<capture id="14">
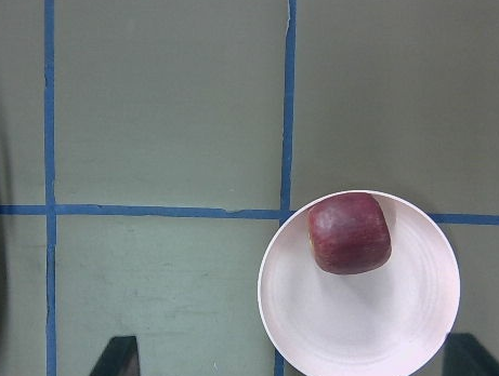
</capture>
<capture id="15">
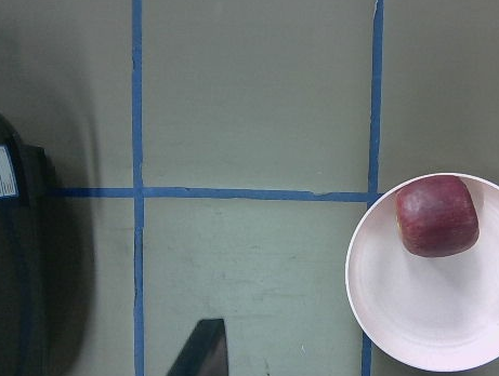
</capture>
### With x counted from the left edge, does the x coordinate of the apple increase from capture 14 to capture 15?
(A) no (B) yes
(B)

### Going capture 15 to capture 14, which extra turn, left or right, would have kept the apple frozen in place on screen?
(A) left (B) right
(A)

